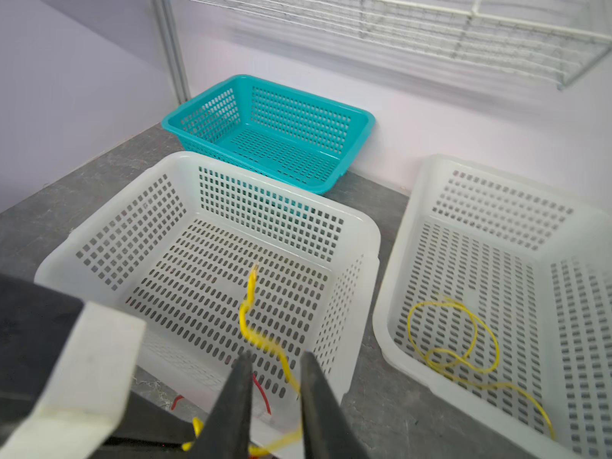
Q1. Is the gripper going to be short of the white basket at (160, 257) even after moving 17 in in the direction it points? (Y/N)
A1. N

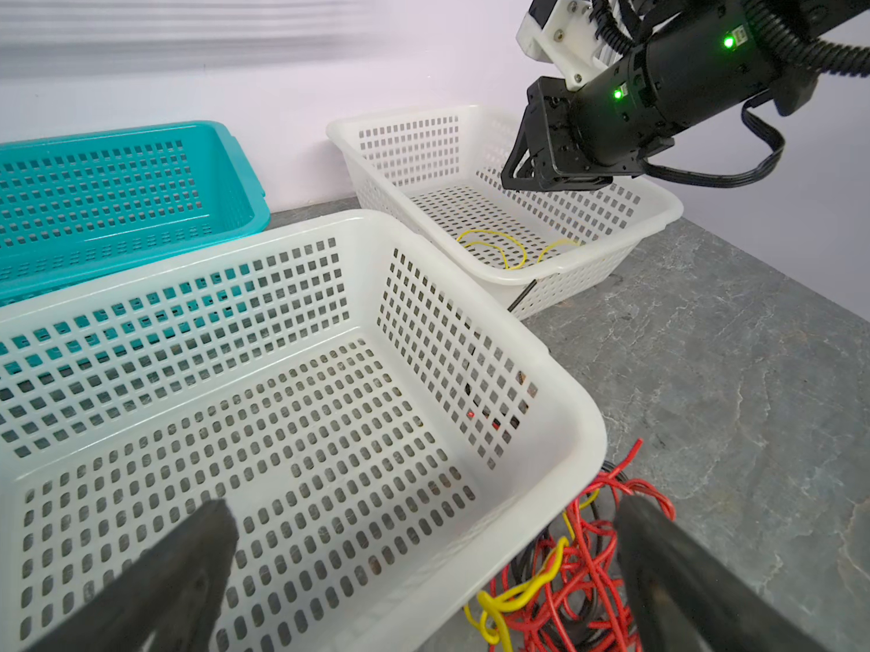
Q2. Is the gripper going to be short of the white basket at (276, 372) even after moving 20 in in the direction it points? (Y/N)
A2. N

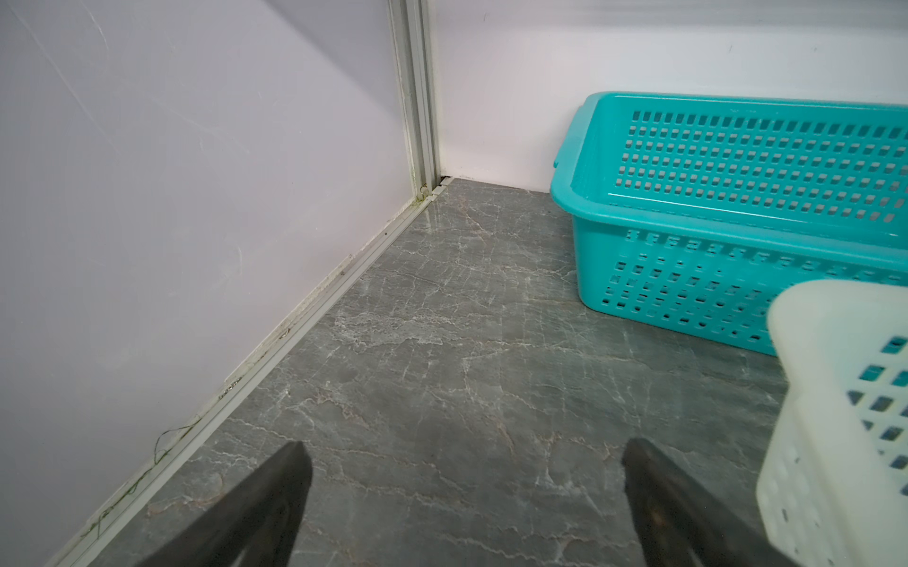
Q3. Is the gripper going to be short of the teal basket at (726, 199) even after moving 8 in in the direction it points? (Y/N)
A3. Y

